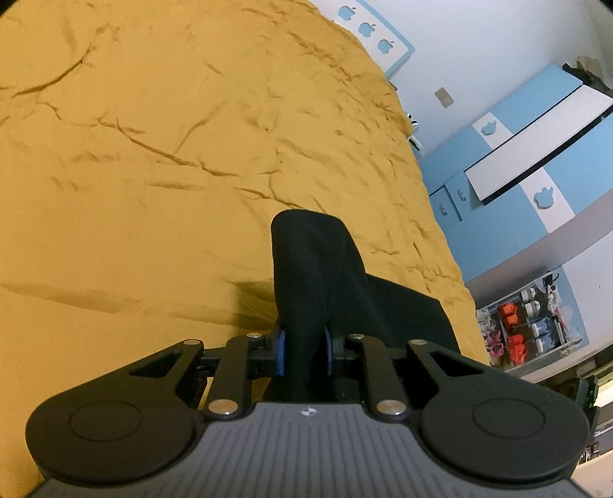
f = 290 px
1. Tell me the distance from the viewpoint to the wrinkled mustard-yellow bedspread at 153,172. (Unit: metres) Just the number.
0.230
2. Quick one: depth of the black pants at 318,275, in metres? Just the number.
0.159
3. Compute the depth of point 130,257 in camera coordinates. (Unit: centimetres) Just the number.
16.8
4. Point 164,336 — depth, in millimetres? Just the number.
154
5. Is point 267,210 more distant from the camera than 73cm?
Nope.
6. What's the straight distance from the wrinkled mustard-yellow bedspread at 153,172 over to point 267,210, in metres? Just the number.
0.133
